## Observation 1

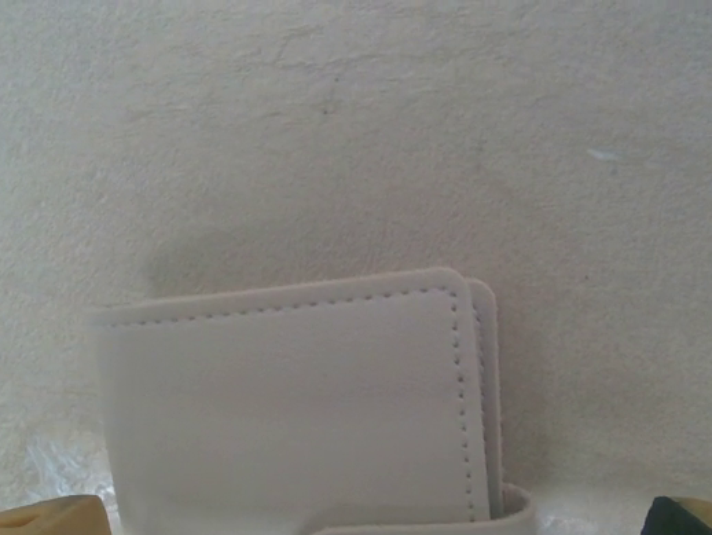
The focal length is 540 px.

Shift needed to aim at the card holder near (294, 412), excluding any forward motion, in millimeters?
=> 14 millimetres left, 18 millimetres up.
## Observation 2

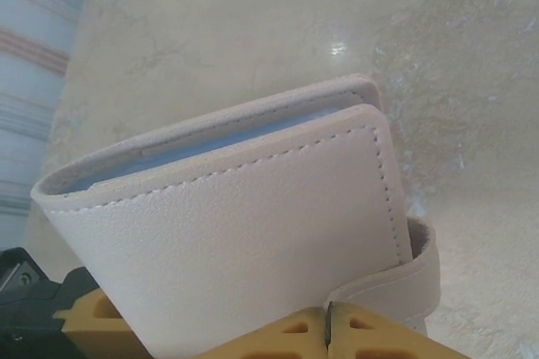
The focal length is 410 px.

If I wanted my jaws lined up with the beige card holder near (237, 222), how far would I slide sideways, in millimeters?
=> 20 millimetres left.
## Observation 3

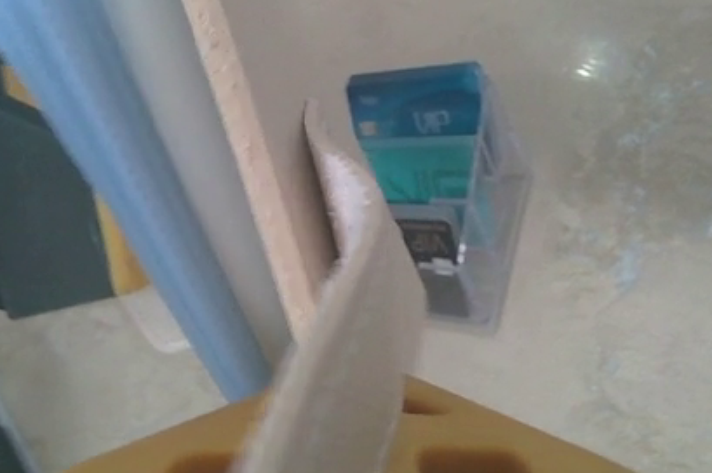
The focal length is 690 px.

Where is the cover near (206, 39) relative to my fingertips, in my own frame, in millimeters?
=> 16 millimetres left, 50 millimetres up, 5 millimetres forward.
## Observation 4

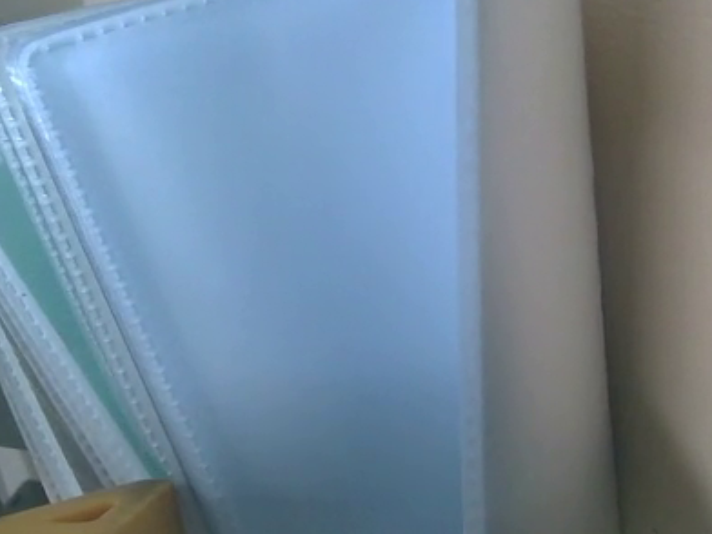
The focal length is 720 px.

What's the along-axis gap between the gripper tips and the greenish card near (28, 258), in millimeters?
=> About 11 millimetres.
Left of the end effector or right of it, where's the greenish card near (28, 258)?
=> Left.
